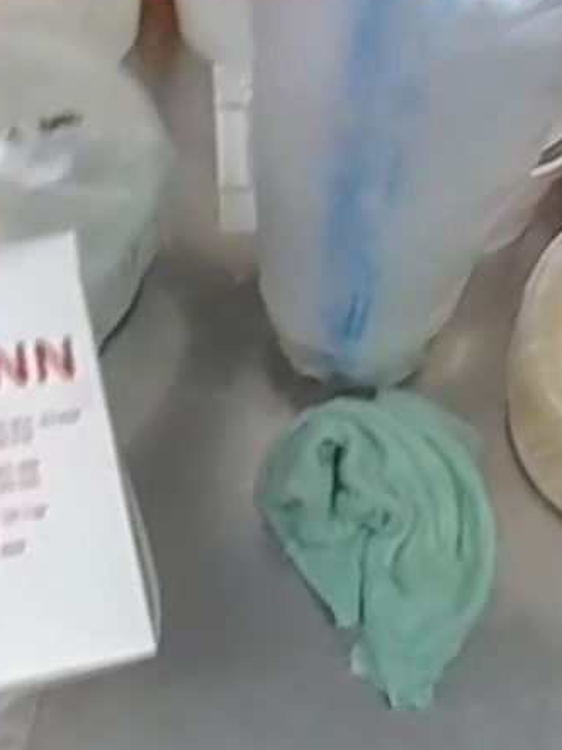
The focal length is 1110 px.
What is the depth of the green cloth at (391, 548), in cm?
49.4
